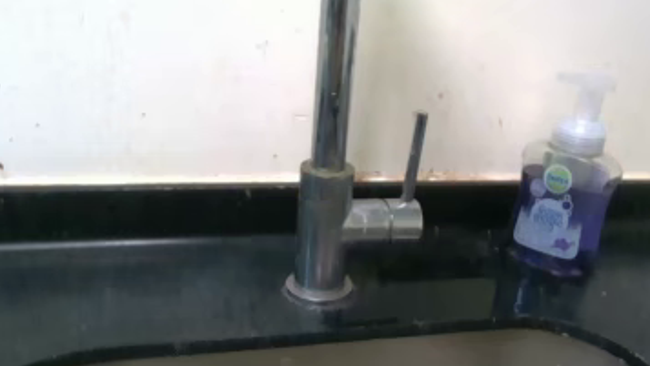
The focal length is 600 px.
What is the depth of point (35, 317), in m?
0.388
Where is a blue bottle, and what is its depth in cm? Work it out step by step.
Location: (572, 175)
Edges: (522, 155), (616, 186)
Size in the image = sqrt((616 - 522)^2 + (186 - 155)^2) = 99 px
Physical size: about 8.1 cm
Distance = focal length * physical size / size in the image = 600 * 8.1 / 99 = 49.1 cm
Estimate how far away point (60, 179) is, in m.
0.463
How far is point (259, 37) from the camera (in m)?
0.453
